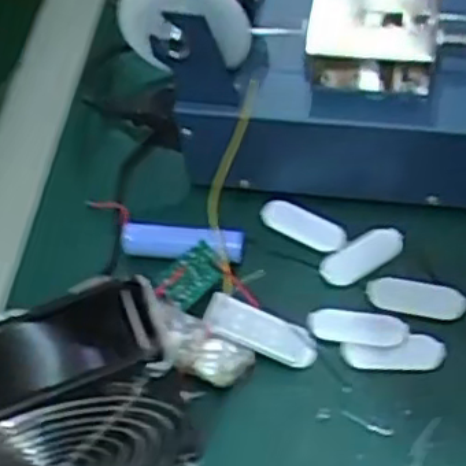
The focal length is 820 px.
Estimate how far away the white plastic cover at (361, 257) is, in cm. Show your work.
Edges: (324, 279), (401, 232)
Actual size ≈ 5.1 cm
Size in pixels = sqrt((401 - 324)^2 + (279 - 232)^2) = 90 px
Depth = focal length * actual size / size in pixels = 820 * 5.1 / 90 = 46.5 cm
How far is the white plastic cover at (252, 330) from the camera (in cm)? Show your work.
Edges: (207, 307), (317, 357)
Actual size ≈ 6.4 cm
Size in pixels = sqrt((317 - 207)^2 + (357 - 307)^2) = 121 px
Depth = focal length * actual size / size in pixels = 820 * 6.4 / 121 = 43.4 cm
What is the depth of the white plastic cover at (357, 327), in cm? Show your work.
Edges: (306, 322), (408, 333)
Actual size ≈ 5.5 cm
Size in pixels = sqrt((408 - 306)^2 + (333 - 322)^2) = 103 px
Depth = focal length * actual size / size in pixels = 820 * 5.5 / 103 = 43.8 cm
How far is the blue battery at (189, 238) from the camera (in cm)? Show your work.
Edges: (121, 238), (242, 247)
Actual size ≈ 7.0 cm
Size in pixels = sqrt((242 - 121)^2 + (247 - 238)^2) = 121 px
Depth = focal length * actual size / size in pixels = 820 * 7.0 / 121 = 47.4 cm
